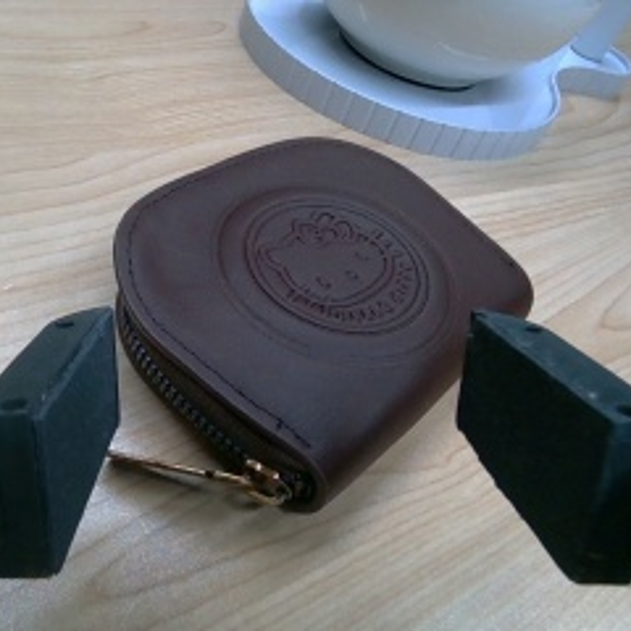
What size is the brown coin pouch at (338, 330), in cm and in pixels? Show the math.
Actual size ≈ 8.6 cm
Endpoints: (188, 177), (420, 414)
Size in pixels = sqrt((420 - 188)^2 + (414 - 177)^2) = 332 px
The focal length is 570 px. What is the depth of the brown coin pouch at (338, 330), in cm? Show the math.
Distance from the camera = focal length * actual size / size in pixels = 570 * 8.6 / 332 = 14.8 cm
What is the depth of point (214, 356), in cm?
12.3
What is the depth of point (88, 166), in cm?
19.2
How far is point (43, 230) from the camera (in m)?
0.169
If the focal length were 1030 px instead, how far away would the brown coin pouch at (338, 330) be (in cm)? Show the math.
Distance from the camera = focal length * actual size / size in pixels = 1030 * 8.6 / 332 = 26.7 cm
